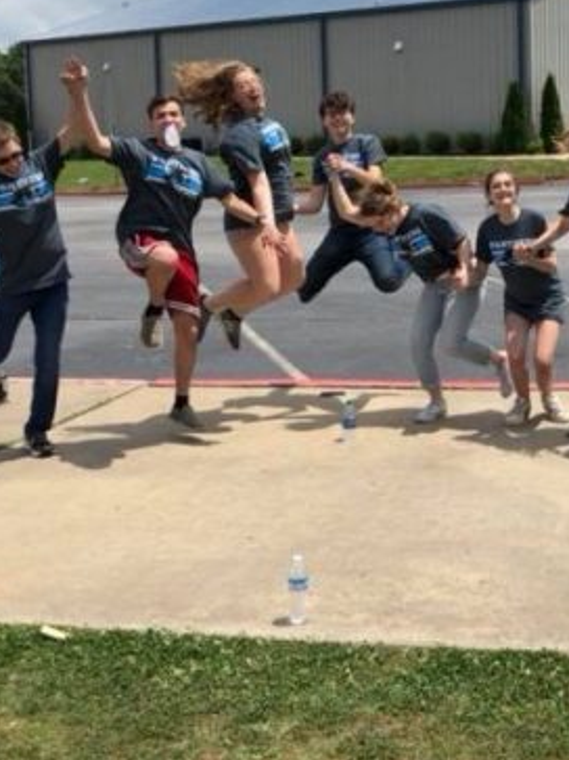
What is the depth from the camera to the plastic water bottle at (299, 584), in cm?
380.9
